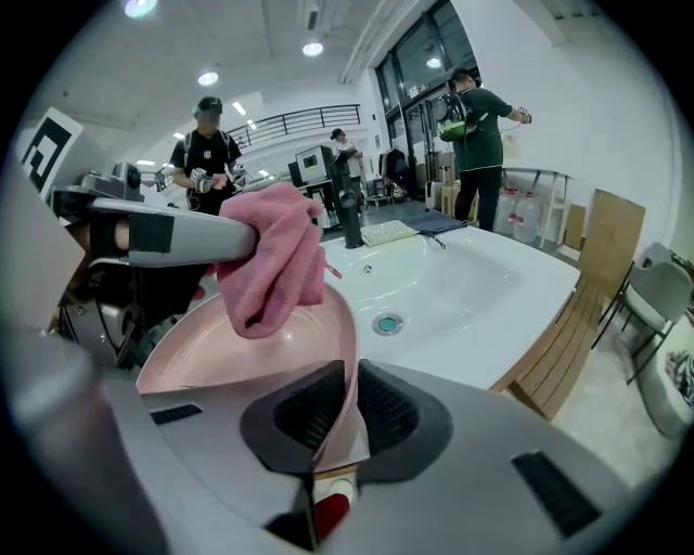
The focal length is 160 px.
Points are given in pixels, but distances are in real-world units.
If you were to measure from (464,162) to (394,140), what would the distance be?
13.179ft

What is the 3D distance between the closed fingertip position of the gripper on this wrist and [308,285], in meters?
0.060

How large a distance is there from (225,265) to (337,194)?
0.898ft

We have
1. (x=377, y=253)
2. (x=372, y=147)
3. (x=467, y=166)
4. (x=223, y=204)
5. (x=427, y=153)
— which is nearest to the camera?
(x=223, y=204)

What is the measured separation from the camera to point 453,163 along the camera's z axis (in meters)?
2.479

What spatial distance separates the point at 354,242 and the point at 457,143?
158.7 cm

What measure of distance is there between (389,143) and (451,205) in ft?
11.512

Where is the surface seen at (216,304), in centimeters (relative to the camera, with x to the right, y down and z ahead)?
(-17.0, 2.9, 17.3)

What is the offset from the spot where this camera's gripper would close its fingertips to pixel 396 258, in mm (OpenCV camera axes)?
(107, -102, 242)

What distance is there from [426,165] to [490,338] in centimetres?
442.5

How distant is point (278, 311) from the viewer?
104mm

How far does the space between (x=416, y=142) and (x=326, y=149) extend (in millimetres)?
2824

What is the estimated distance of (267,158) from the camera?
12.177 ft

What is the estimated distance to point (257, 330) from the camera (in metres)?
0.100

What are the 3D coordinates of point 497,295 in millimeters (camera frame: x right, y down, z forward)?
(200, 19, 180)

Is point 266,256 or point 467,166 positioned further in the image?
point 467,166

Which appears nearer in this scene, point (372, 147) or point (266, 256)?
point (266, 256)

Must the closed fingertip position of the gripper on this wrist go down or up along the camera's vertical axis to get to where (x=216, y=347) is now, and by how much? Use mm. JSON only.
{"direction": "down", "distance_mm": 26}

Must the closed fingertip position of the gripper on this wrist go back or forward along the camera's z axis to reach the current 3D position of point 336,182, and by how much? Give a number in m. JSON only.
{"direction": "forward", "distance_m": 0.192}

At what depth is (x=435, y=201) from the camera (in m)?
2.339

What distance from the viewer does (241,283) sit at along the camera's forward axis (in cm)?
9.8

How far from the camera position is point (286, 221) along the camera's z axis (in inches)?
4.13

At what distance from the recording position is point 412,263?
34.8 centimetres

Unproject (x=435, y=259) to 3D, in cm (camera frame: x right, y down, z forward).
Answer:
(18.5, -4.7, 33.4)

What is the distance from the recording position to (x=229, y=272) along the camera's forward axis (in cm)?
9.7

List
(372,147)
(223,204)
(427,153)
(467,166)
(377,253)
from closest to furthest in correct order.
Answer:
(223,204) < (377,253) < (467,166) < (427,153) < (372,147)

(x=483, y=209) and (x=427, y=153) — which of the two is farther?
(x=427, y=153)
